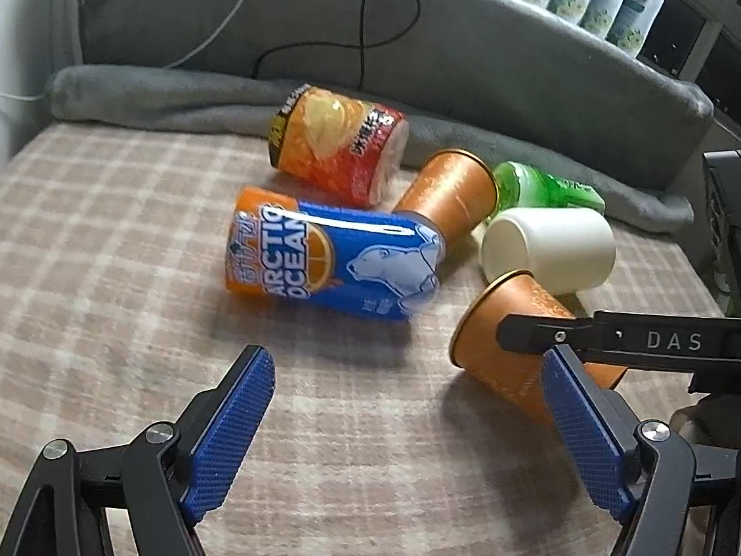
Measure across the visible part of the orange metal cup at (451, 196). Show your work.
Real span ≈ 6.1 cm
Opposite edges: (419, 173), (484, 219)
Apparent span = √((484 − 419)² + (219 − 173)²) = 80 px
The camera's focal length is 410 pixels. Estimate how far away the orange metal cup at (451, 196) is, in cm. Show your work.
Distance from the camera = focal length × real span ÷ apparent span = 410 × 6.1 ÷ 80 = 31.3 cm
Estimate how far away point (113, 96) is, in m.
0.299
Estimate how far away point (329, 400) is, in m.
0.205
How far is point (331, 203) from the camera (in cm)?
33.0
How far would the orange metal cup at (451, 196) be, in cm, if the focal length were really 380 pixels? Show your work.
Distance from the camera = focal length × real span ÷ apparent span = 380 × 6.1 ÷ 80 = 29.0 cm
